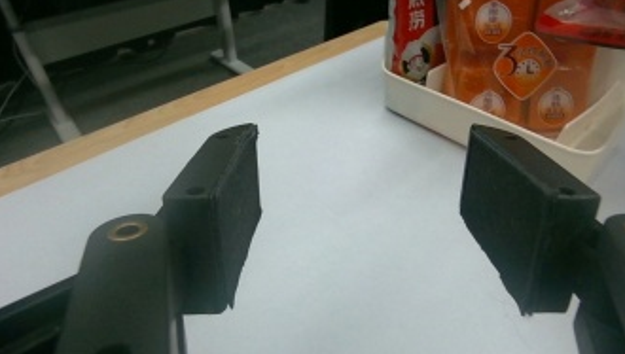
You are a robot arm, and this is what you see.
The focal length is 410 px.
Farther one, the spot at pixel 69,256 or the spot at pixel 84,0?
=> The spot at pixel 84,0.
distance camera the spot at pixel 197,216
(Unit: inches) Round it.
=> Roughly 3 inches.
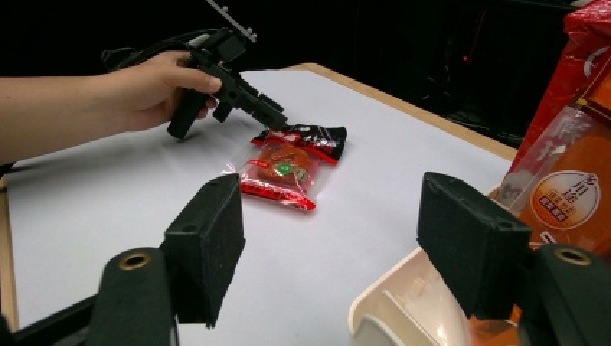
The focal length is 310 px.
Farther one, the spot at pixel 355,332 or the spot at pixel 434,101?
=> The spot at pixel 434,101.
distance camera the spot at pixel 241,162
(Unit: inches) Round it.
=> Roughly 15 inches.
